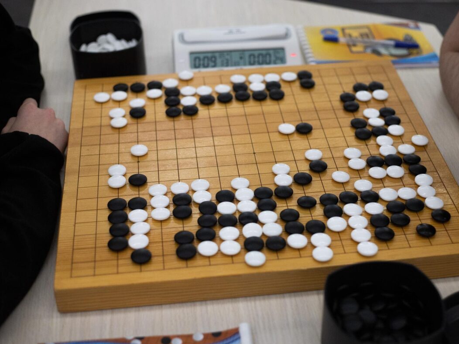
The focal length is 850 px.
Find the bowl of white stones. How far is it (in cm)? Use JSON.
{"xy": [107, 45], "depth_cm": 114.4}
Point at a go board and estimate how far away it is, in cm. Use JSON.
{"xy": [252, 159], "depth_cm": 97.9}
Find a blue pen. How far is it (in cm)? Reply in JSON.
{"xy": [371, 42], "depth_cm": 123.4}
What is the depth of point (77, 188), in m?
0.94
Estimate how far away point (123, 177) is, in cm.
94.6
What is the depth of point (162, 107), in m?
1.07
